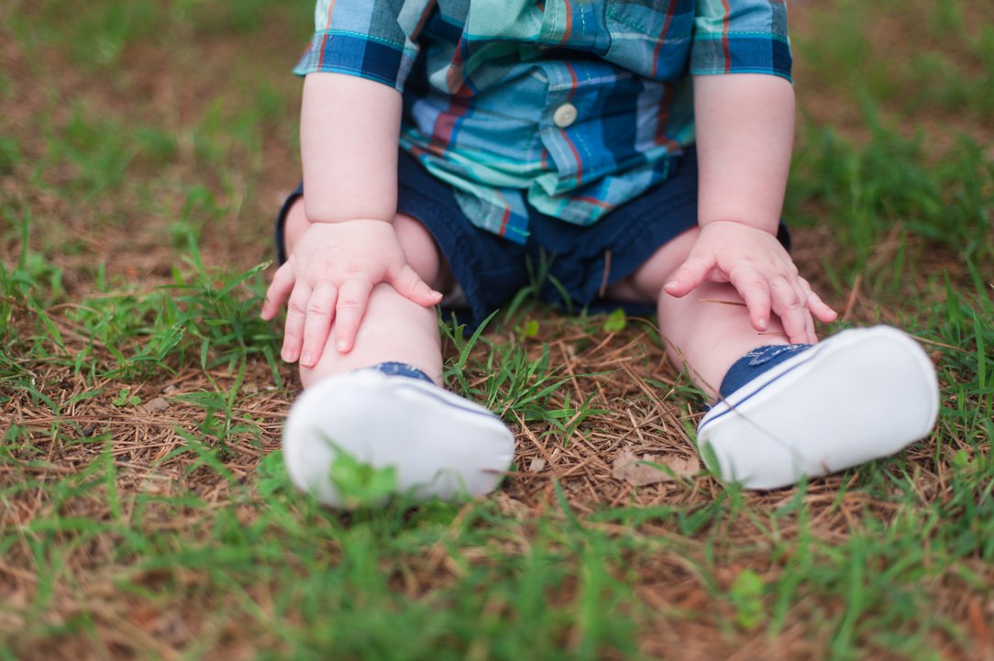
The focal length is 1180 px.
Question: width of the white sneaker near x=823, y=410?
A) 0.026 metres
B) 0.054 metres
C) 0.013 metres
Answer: B) 0.054 metres

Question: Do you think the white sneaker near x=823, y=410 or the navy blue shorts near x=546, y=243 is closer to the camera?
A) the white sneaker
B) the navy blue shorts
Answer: A) the white sneaker

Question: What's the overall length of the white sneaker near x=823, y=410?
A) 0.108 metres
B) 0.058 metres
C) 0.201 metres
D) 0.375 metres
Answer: A) 0.108 metres

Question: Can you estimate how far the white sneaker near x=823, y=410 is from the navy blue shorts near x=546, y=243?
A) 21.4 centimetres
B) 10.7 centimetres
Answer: A) 21.4 centimetres

